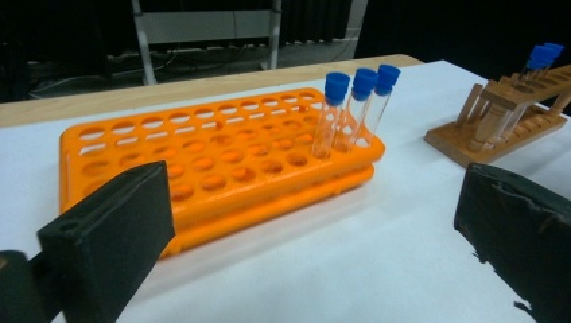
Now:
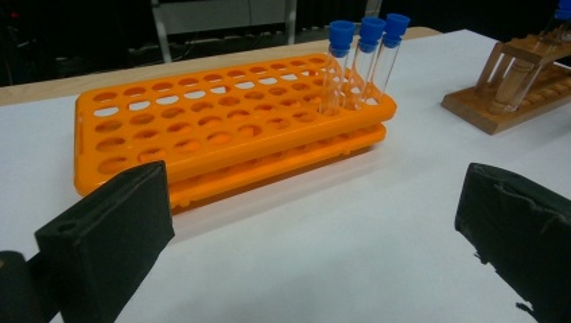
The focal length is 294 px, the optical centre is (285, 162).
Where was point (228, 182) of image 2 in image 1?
[220, 226]
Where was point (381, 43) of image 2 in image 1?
[374, 92]
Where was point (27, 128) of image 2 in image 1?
[1, 158]
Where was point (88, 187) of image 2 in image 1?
hidden
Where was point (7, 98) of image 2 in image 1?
out of view
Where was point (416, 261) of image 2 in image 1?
[406, 308]
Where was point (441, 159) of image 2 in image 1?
[425, 197]
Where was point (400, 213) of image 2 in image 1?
[389, 256]
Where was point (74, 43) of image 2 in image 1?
[49, 48]
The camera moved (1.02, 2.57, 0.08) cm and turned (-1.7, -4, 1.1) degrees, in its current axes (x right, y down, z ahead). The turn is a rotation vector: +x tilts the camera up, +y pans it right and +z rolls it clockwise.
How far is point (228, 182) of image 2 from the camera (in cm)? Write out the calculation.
Match in image 1: (220, 226)
Lens distortion: small
Corrected for the turn = (220, 226) rotated by (1.7, 4, -1.1) degrees = (243, 217)
Disparity in y = 217 - 182 = 35 px
Pixels from centre = 217 - 162 = 55 px
Depth = (focal length · move down - pixels from centre · move ahead) / disparity = (294 · 2.57 - 55 · 0.08) / 35 = (755.58 - 4.4) / 35 = 751.18 / 35 = 21.5 cm
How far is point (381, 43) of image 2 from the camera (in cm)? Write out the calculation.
Match in image 1: (374, 92)
Lens distortion: small
Corrected for the turn = (374, 92) rotated by (1.7, 4, -1.1) degrees = (396, 79)
Disparity in y = 79 - 43 = 36 px
Pixels from centre = 79 - 162 = -83 px
Depth = (focal length · move down - pixels from centre · move ahead) / disparity = (294 · 2.57 - (-83) · 0.08) / 36 = (755.58 - (-6.64)) / 36 = 762.22 / 36 = 21.2 cm
